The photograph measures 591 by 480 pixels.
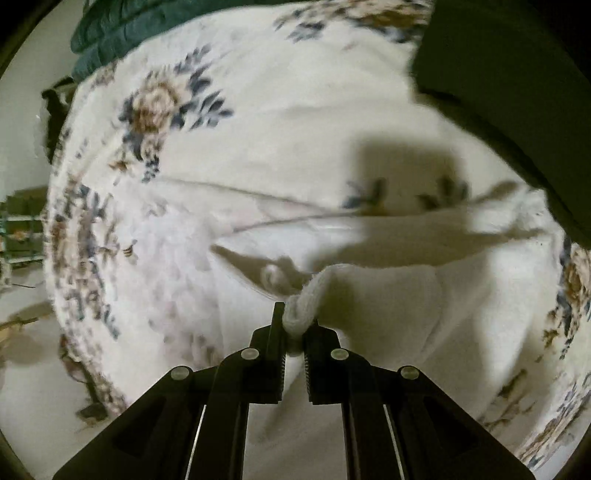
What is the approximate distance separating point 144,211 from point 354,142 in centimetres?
17.8

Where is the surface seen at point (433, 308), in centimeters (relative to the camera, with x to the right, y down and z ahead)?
(6.9, 2.9, 9.6)

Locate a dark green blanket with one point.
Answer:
[122,26]

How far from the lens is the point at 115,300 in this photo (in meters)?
0.19

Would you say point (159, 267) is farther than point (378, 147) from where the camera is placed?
Yes

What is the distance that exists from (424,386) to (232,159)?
15.9 cm

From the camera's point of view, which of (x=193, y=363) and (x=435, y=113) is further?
(x=193, y=363)

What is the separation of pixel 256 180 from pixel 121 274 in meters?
0.17

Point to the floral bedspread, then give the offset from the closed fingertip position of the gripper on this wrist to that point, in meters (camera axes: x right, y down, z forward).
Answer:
(258, 122), offset (-0.026, -0.123, 0.003)

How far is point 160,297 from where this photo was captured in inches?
6.77

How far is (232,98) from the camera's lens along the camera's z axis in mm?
138

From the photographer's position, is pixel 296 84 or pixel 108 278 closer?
pixel 296 84

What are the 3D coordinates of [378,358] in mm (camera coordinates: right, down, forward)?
(45, 58, 107)

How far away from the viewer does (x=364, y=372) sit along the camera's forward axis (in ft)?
0.20

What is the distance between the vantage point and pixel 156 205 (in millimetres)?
163

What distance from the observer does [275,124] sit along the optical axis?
0.426 feet

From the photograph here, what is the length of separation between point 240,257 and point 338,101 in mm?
120

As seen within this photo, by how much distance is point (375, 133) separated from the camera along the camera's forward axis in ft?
0.39

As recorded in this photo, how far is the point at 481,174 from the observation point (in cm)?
10.7
